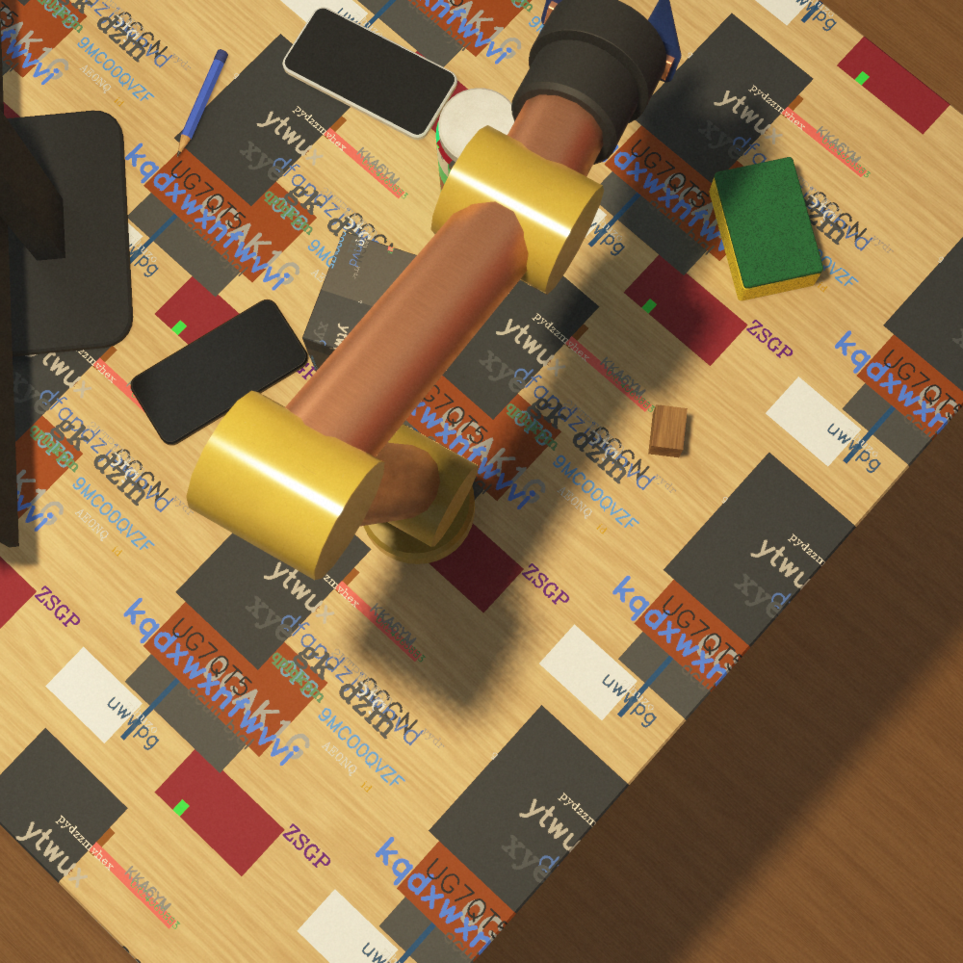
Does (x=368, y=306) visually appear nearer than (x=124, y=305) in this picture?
Yes

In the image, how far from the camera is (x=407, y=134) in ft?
4.595

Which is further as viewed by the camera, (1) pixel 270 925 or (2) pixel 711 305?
(2) pixel 711 305

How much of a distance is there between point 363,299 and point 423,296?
321 millimetres

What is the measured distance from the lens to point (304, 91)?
1.417 m

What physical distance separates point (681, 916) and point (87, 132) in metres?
1.329

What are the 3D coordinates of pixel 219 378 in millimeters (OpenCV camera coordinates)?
(-225, -88, 1353)

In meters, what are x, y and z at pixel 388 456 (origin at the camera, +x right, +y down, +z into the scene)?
(-0.060, -0.016, 1.024)

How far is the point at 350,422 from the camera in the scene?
33.38 inches

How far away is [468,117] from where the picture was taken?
4.112 ft

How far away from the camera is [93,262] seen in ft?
4.509

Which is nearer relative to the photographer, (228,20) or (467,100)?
(467,100)

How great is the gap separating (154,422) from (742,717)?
44.96 inches

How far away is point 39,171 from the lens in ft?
4.306

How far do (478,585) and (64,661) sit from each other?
0.350 metres

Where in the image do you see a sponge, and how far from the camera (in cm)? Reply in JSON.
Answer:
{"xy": [766, 228], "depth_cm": 134.3}

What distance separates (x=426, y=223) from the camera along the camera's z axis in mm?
1389

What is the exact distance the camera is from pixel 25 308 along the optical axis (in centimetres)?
136.6
